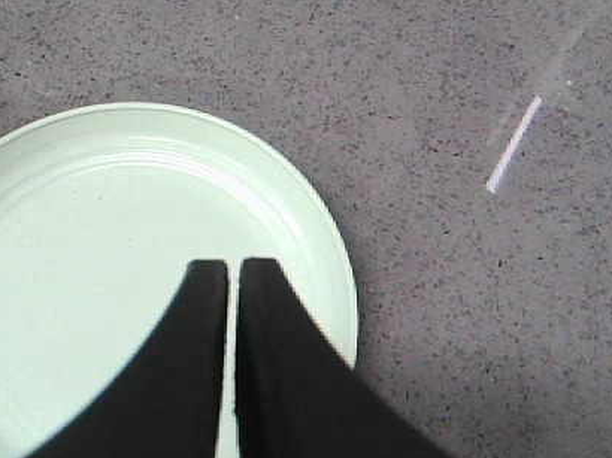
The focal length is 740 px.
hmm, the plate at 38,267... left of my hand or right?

left

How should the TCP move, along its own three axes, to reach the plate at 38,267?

Left by 8.7 centimeters, down by 11.0 centimeters, forward by 19.3 centimeters.

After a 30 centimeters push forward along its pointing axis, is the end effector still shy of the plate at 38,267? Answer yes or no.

No.

